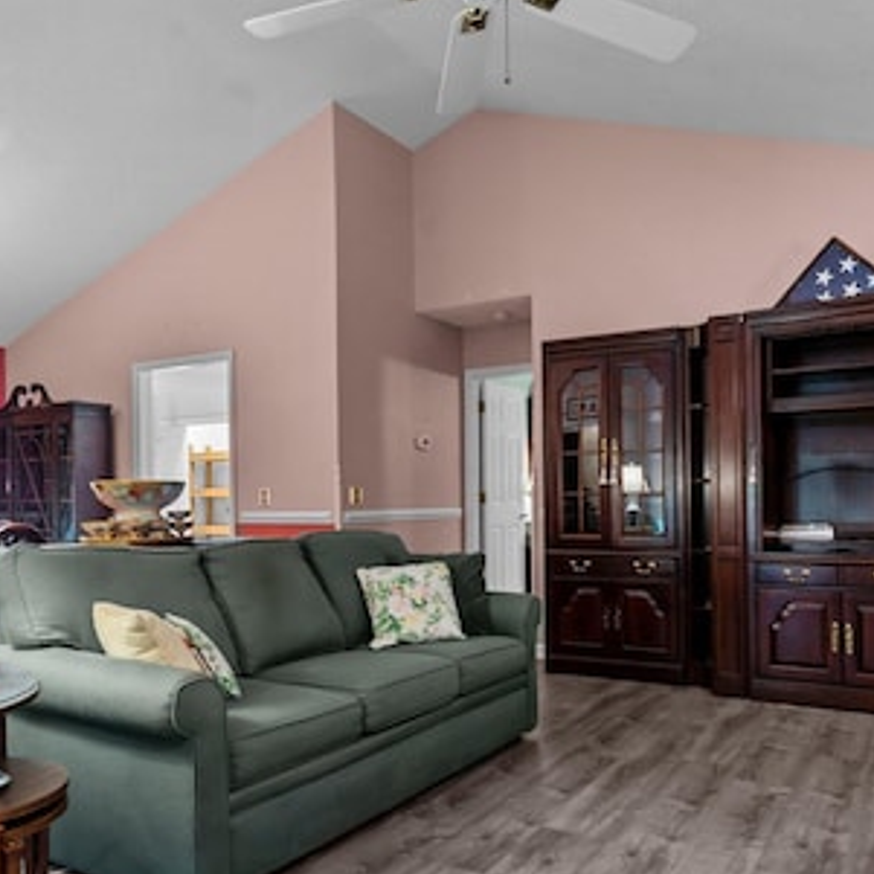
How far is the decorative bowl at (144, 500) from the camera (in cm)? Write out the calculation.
Endpoints: (90, 485), (186, 485)
True size ~ 38.4 cm
Apparent size = 186 - 90 = 96 px
Focal length ~ 870 px
Distance = focal length * true size / apparent size = 870 * 38.4 / 96 = 348.0 cm
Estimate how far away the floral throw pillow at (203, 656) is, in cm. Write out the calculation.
Endpoints: (172, 613), (239, 699)
True size ~ 34.5 cm
Apparent size = sqrt((239 - 172)**2 + (699 - 613)**2) = 109 px
Distance = focal length * true size / apparent size = 870 * 34.5 / 109 = 275.4 cm
